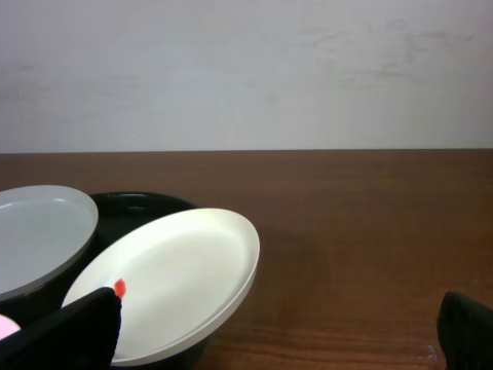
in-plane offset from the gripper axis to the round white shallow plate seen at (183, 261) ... left 10.2 cm; down 15.3 cm
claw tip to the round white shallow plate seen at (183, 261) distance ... 28.5 cm
